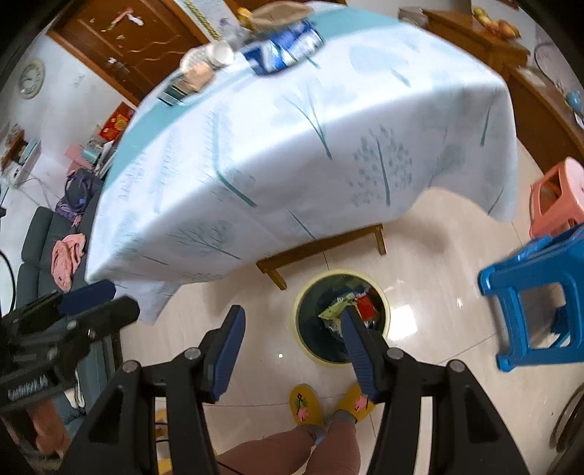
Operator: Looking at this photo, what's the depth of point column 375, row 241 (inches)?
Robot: 30.1 inches
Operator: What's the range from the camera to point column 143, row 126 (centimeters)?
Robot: 35.9 centimeters
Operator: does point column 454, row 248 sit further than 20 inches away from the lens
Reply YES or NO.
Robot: YES
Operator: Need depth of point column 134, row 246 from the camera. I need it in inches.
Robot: 8.9 inches
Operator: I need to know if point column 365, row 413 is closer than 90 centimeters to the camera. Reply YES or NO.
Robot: YES
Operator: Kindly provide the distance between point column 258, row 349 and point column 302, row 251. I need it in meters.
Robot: 0.438 meters
